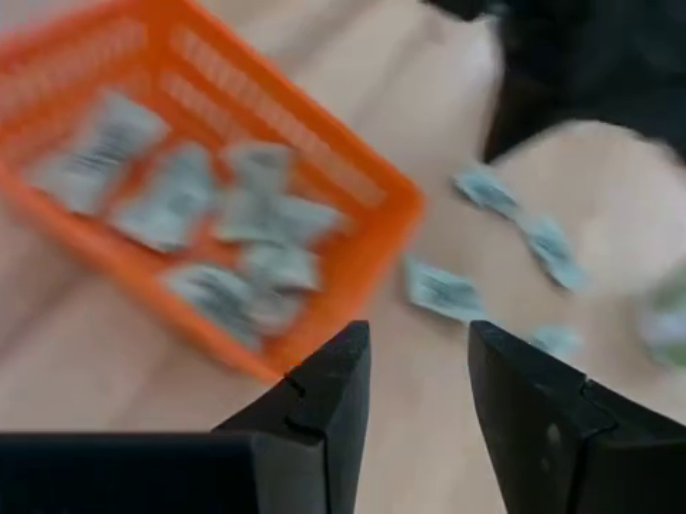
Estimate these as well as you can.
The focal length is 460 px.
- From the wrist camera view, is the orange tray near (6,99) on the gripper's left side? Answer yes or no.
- yes
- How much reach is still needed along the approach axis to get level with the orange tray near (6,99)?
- 77 millimetres
